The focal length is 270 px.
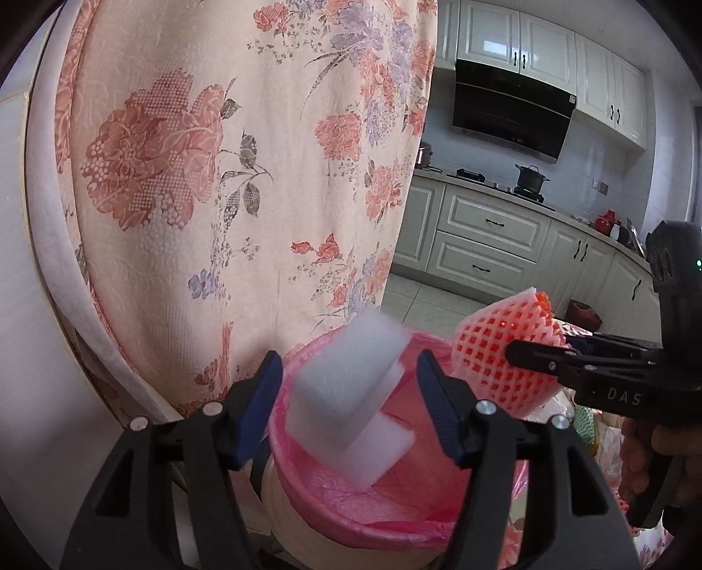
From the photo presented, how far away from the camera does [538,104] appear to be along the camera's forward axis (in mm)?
1219

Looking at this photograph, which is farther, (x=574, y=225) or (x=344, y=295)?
(x=574, y=225)

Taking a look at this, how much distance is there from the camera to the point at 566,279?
1.418 m

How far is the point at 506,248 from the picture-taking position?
5.100ft

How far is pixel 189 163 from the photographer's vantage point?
4.85 inches

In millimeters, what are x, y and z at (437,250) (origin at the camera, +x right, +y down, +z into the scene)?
(602, -267, 1779)

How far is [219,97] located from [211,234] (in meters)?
0.094

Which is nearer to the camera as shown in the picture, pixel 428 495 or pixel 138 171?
pixel 138 171

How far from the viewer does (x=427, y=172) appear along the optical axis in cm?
158.3

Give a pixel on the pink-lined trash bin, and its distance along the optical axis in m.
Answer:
(333, 513), 0.126 m

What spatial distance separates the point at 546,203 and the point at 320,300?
6.973 ft

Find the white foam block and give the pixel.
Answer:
[346, 394]

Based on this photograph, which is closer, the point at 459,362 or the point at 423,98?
the point at 459,362

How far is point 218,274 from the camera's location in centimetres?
19.8

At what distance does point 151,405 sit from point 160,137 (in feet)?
0.498

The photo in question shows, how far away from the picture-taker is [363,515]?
0.763 ft

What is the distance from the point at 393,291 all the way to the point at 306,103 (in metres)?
1.606

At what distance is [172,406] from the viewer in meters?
0.157

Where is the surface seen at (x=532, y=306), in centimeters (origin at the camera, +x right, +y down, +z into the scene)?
(12.4, 1.2, 15.3)
